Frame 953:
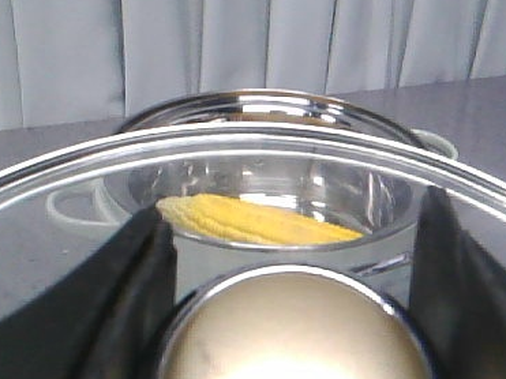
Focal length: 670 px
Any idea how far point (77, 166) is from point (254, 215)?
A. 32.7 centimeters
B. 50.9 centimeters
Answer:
A.
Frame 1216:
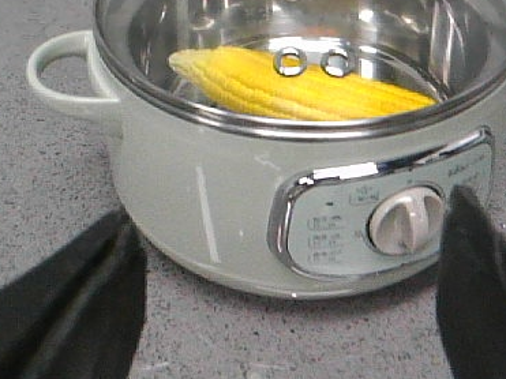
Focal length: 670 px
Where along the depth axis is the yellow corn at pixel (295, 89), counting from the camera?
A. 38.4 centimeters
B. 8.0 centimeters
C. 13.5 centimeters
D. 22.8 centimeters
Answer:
A.
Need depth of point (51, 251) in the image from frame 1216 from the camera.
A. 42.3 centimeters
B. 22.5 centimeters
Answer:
A.
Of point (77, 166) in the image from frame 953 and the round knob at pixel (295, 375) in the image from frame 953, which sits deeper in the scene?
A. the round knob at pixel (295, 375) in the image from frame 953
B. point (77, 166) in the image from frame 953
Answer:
B.
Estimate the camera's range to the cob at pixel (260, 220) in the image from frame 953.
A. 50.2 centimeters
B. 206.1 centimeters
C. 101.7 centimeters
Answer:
A.
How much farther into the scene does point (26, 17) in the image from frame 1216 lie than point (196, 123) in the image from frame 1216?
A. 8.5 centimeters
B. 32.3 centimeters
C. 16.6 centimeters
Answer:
B.
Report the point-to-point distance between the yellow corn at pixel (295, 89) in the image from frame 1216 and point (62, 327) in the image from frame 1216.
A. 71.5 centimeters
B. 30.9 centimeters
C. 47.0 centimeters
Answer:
B.
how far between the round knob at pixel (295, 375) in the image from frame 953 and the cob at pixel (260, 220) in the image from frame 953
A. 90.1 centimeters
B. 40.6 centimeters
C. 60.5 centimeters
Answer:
B.
